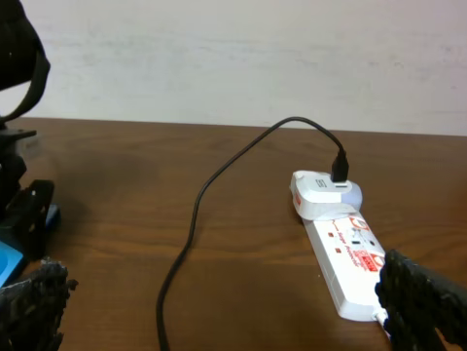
**Question:** How far should the hand move laterally to line up with the black plug near (x=341, y=164)? (Unit: cm) No need to be exact.
**Answer:** Right 13 cm.

**Question:** What advance is still needed to bring the fingertips level with the black plug near (x=341, y=164)? (Unit: cm) No need to be exact.
**Answer:** Approx. 24 cm.

